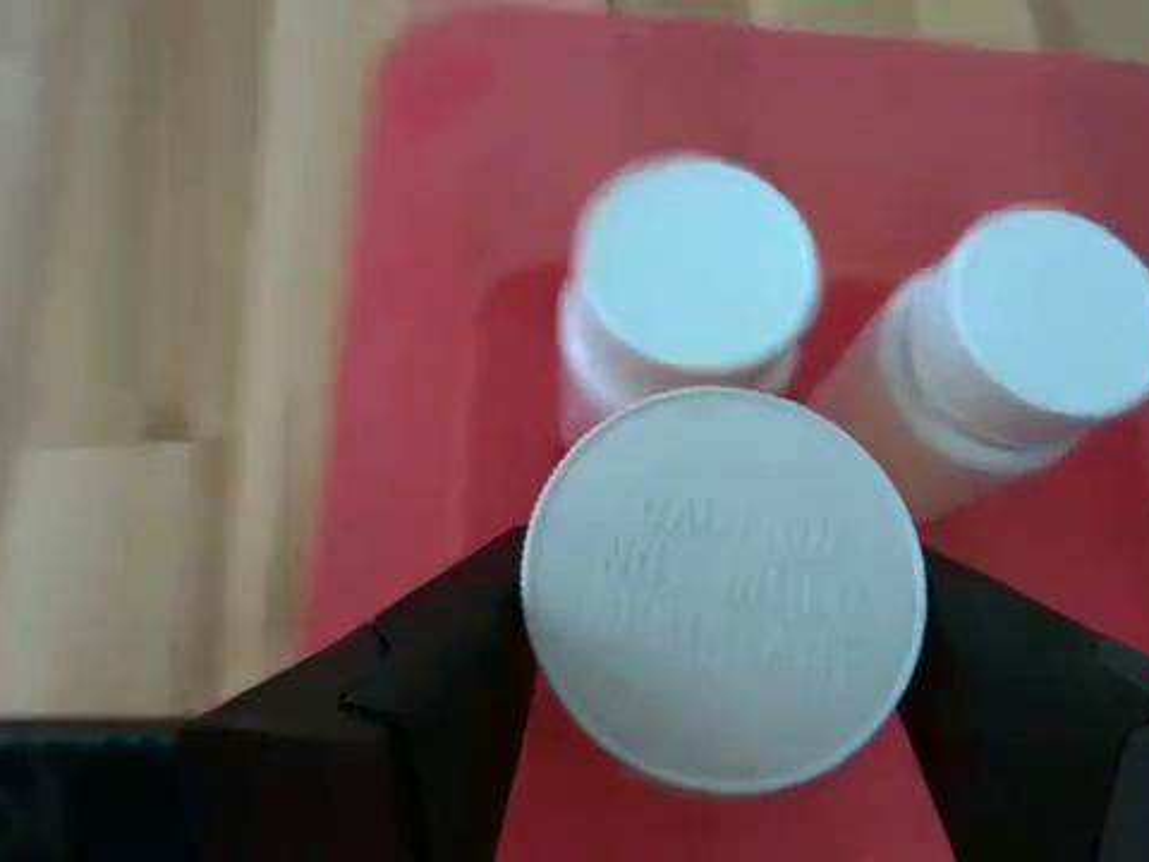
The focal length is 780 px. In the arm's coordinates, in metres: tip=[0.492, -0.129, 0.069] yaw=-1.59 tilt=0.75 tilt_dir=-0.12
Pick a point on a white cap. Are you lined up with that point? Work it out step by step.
White cap: at (726, 587)
Where the gripper would land if lowered vertically: (721, 572)
Offset right in the picture ≈ -0.005 m
Offset up in the picture ≈ -0.007 m
Picture right, in the arm's axes = (cos(yaw), sin(yaw)) = (cos(-1.59), sin(-1.59)) = (-0.019, -1.000)
Picture up, in the arm's axes = (-sin(yaw), cos(yaw)) = (1.000, -0.019)
Move = offset right × picture right + offset up × picture up = -0.005 × (-0.019, -1.000) + (-0.007) × (1.000, -0.019) = (-0.007, 0.005) m
Goal = tip + move = (0.492, -0.129) + (-0.007, 0.005) = (0.485, -0.124) m
Length of the move = √((-0.007)² + 0.005²) = 0.009 m
Lined up (within 0.02 m)? 0.009 < 0.02, so yes
